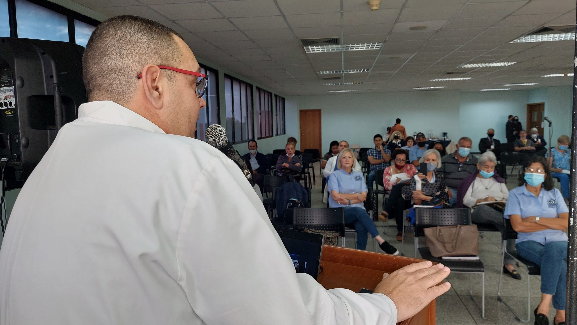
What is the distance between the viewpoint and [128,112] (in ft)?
2.12

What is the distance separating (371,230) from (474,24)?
3522 millimetres

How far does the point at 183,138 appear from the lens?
568 mm

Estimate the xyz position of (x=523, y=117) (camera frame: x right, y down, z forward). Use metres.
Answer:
(11.76, -2.23, 18.52)

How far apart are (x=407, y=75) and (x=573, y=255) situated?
37.4 ft

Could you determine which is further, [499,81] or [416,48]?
[499,81]

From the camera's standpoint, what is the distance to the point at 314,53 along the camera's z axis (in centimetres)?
730

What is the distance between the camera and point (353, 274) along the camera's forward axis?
114cm

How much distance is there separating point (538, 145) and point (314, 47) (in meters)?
8.28

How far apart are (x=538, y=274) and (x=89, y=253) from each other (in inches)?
133

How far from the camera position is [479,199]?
14.6 ft

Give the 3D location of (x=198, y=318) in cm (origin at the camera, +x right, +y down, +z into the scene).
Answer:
(-13, 23, 55)

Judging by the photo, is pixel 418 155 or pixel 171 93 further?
pixel 418 155

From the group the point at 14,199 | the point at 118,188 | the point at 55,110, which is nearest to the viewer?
the point at 118,188

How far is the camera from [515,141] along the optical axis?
1112 cm

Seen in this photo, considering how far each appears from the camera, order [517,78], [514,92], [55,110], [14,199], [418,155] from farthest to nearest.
[514,92], [517,78], [418,155], [14,199], [55,110]

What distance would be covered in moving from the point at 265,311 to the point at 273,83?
12458 millimetres

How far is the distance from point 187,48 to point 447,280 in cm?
362

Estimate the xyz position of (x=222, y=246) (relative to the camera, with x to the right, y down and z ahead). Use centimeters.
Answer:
(-9, 11, 50)

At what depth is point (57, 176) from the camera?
0.58m

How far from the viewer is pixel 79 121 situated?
0.65 m

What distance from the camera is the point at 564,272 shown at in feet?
9.52

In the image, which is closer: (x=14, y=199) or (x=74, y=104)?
(x=74, y=104)
